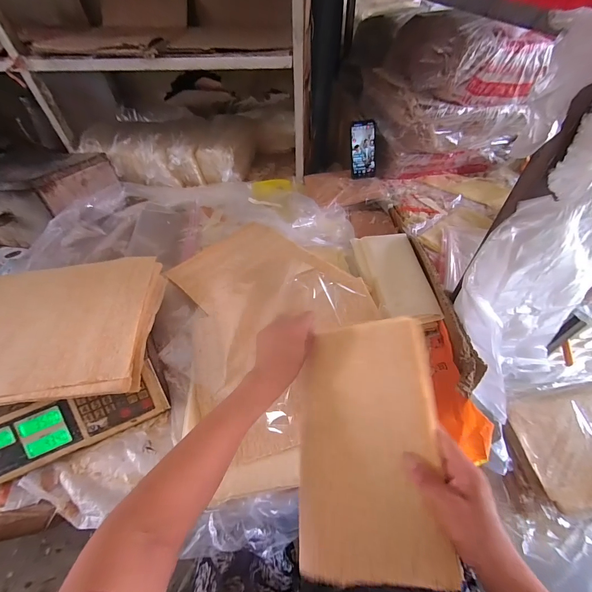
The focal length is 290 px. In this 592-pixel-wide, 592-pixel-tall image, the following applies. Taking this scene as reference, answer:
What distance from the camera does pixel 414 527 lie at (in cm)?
30.9

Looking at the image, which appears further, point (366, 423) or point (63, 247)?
point (63, 247)

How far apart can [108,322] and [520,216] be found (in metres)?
0.631

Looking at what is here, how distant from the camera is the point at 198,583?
0.439 m

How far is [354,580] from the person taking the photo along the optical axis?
29.8 centimetres

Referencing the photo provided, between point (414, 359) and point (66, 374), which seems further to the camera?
point (66, 374)

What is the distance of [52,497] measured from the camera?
46.3cm

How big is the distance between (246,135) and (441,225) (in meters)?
0.711

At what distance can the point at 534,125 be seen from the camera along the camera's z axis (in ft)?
1.099

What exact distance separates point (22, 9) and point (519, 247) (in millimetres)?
1573

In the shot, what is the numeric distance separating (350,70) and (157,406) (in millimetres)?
1202

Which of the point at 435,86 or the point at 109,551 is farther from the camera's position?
the point at 435,86

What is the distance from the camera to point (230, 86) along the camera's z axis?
1141mm

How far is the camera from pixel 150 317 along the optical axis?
52.8 centimetres

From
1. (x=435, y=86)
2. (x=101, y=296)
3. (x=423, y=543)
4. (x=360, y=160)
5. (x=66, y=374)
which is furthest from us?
(x=360, y=160)

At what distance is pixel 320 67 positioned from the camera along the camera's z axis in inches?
47.02

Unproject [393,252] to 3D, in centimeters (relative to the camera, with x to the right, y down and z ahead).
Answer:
(22.2, -9.9, 67.1)

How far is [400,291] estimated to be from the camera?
61.1 centimetres

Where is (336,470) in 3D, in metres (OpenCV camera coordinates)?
(0.048, 0.205, 0.346)

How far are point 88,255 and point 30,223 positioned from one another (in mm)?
190

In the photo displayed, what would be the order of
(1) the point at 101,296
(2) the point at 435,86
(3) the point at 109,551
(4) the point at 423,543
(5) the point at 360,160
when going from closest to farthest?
(3) the point at 109,551 → (4) the point at 423,543 → (1) the point at 101,296 → (2) the point at 435,86 → (5) the point at 360,160

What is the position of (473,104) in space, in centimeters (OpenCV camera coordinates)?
(45.7, -49.4, 75.8)

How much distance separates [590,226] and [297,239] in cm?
52.3
